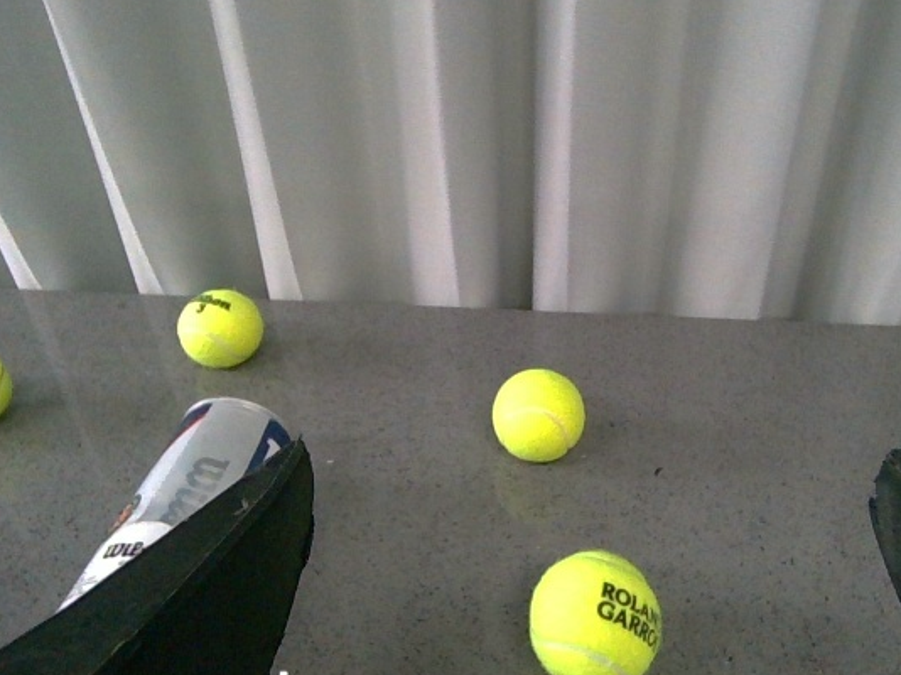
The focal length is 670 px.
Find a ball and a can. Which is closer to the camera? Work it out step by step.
Ball: pixel (596, 613), depth ~ 31.6 cm
Can: pixel (228, 436), depth ~ 40.9 cm
Depths: 31.6 < 40.9
Closer to the camera: ball
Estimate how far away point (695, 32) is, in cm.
58.2
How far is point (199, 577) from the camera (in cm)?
7.1
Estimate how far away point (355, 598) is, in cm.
39.8
